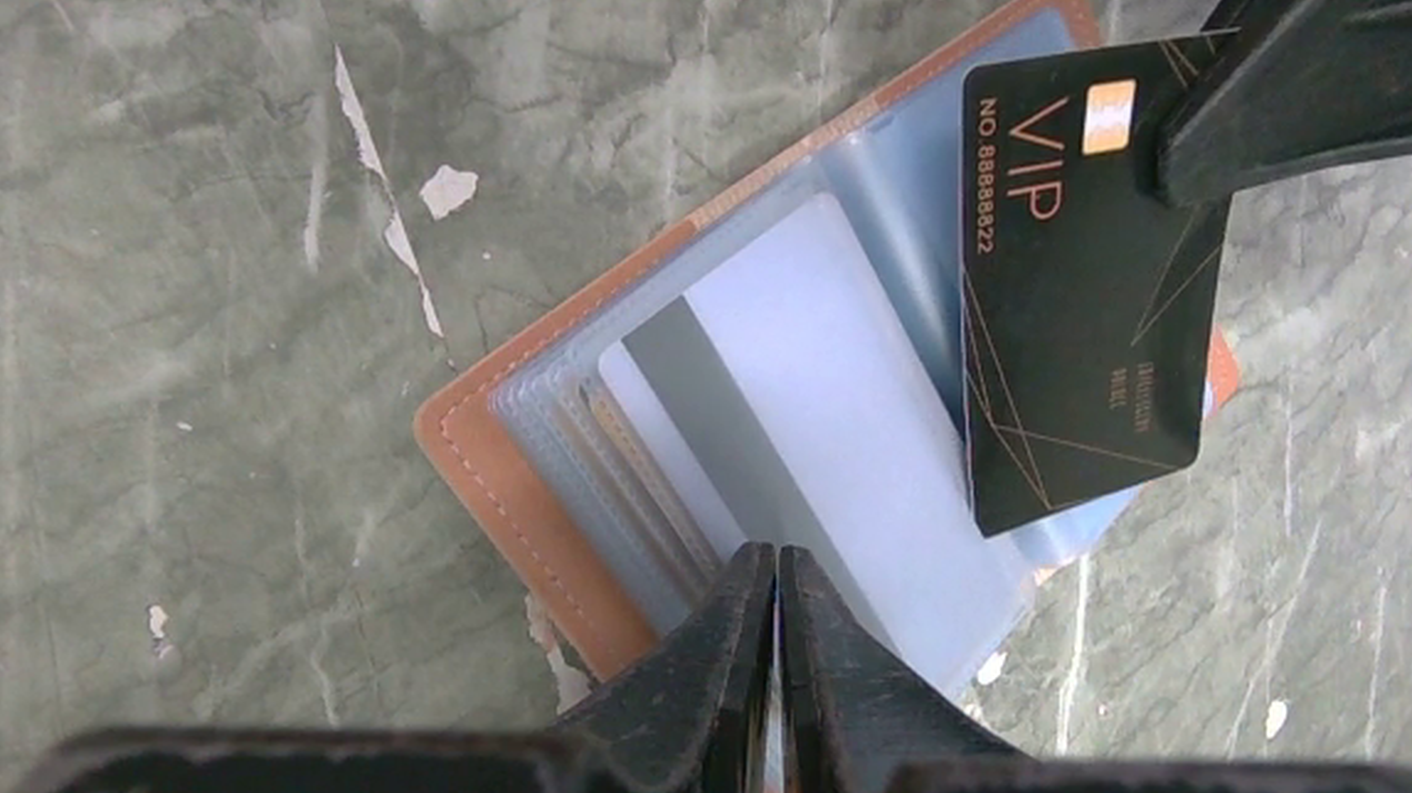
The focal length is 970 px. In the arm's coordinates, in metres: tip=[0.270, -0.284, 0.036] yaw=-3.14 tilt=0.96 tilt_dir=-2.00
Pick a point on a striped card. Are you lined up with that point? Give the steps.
Striped card: pixel (809, 380)
Spot straight below the gripper: (715, 548)
Error right in the image ≈ 0.008 m
Error up in the image ≈ 0.030 m
Image right, in the arm's axes = (cos(yaw), sin(yaw)) = (cos(-3.14), sin(-3.14)) = (-1.000, -0.002)
Image up, in the arm's axes = (-sin(yaw), cos(yaw)) = (0.002, -1.000)
Move = error right * image right + error up * image up = 0.008 * (-1.000, -0.002) + 0.030 * (0.002, -1.000) = (-0.008, -0.030) m
Goal = tip + move = (0.270, -0.284) + (-0.008, -0.030) = (0.262, -0.314) m
Length of the move = sqrt((-0.008)^2 + (-0.030)^2) = 0.031 m
Lined up (within 0.02 m)? 0.031 >= 0.02, so no
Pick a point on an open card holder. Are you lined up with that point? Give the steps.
Open card holder: pixel (476, 429)
Spot straight below the gripper: (715, 548)
Error right in the image ≈ -0.043 m
Error up in the image ≈ 0.022 m
Image right, in the arm's axes = (cos(yaw), sin(yaw)) = (cos(-3.14), sin(-3.14)) = (-1.000, -0.002)
Image up, in the arm's axes = (-sin(yaw), cos(yaw)) = (0.002, -1.000)
Move = error right * image right + error up * image up = -0.043 * (-1.000, -0.002) + 0.022 * (0.002, -1.000) = (0.043, -0.022) m
Goal = tip + move = (0.270, -0.284) + (0.043, -0.022) = (0.313, -0.306) m
Length of the move = sqrt(0.043^2 + (-0.022)^2) = 0.048 m
Lined up (within 0.02 m)? 0.048 >= 0.02, so no
